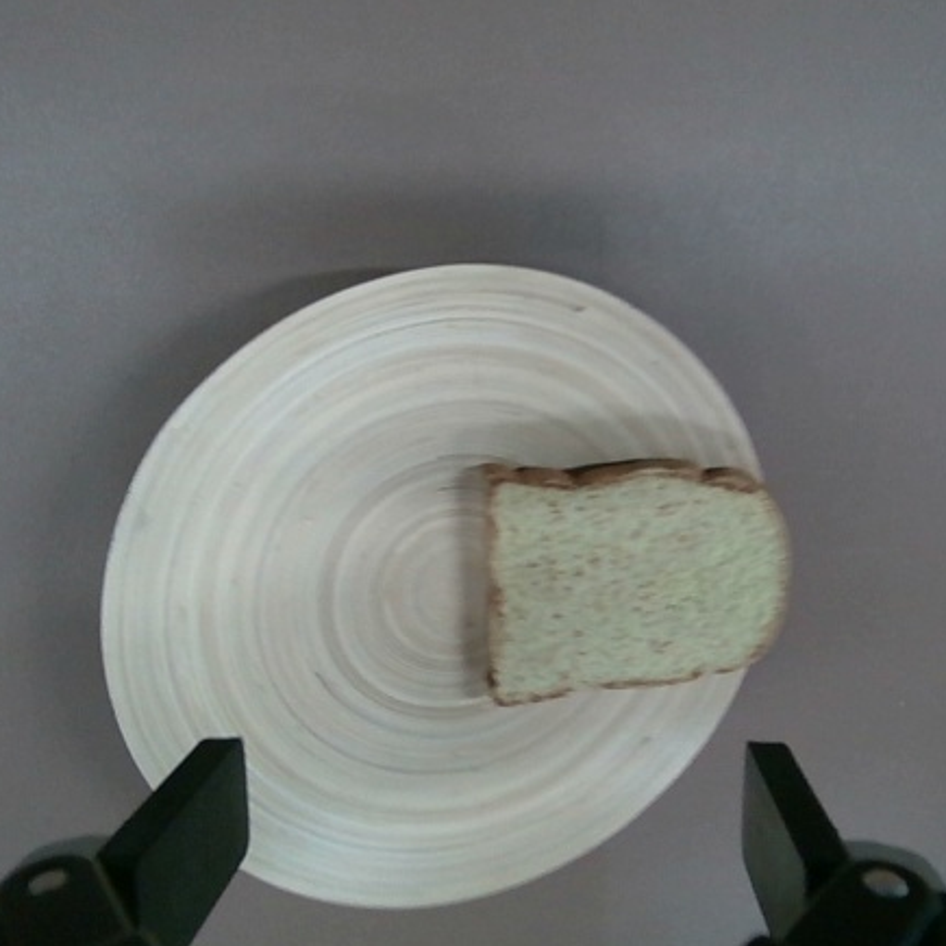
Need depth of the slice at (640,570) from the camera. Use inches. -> approximately 15.6 inches
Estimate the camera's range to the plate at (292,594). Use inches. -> approximately 14.4 inches
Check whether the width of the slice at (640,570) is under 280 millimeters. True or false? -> true
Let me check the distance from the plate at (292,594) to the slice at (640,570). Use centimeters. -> approximately 15.7 centimeters
